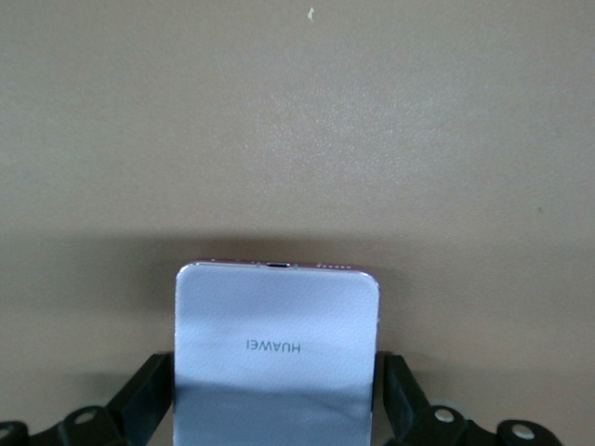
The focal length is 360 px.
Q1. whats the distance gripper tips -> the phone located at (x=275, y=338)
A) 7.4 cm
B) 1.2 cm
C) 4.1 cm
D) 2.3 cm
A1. C

